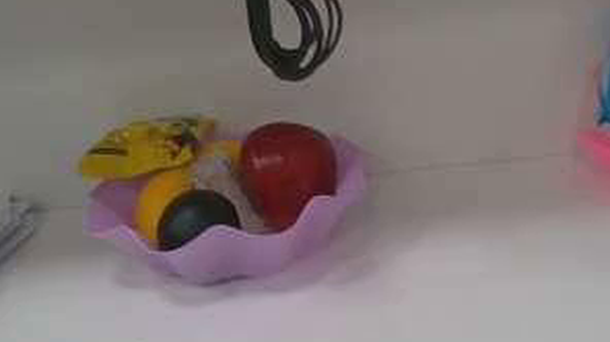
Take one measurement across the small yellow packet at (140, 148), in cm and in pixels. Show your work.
True span ≈ 10.5 cm
Opposite edges: (81, 160), (210, 134)
Span in the image = sqrt((210 - 81)^2 + (160 - 134)^2) = 132 px
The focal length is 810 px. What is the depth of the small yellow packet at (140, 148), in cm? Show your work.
Depth = focal length * true span / span in the image = 810 * 10.5 / 132 = 64.4 cm
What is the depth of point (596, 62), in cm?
68.5
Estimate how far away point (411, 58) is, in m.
0.69
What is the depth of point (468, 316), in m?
0.51
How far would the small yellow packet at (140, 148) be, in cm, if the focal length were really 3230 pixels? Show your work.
Depth = focal length * true span / span in the image = 3230 * 10.5 / 132 = 256.9 cm
